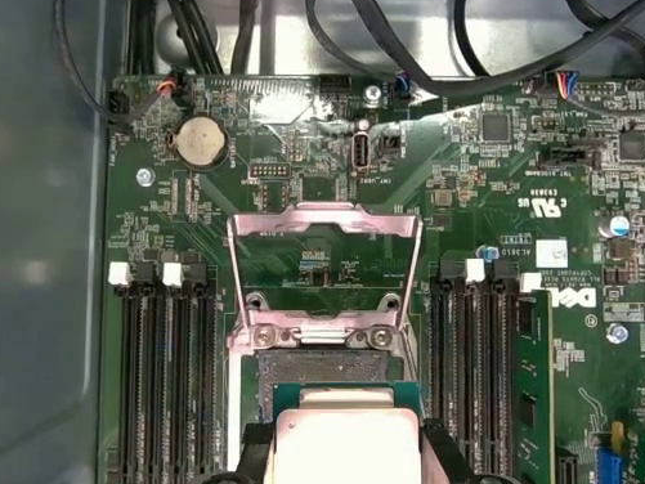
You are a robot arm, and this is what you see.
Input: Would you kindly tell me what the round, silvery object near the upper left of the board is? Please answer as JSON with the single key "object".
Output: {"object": "coin cell battery"}
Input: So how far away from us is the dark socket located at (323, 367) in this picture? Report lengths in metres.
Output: 0.202
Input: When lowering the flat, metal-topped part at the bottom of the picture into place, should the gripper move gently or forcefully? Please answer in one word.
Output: Gently
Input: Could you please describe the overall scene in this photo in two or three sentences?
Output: The photo looks down on a green circuit board inside a grey metal case, with dark cables running along the top. A metal frame stands open near the middle, with rows of long, dark slots on both sides. At the bottom, a dark gripper is holding a flat part with a shiny metal top and a green edge.
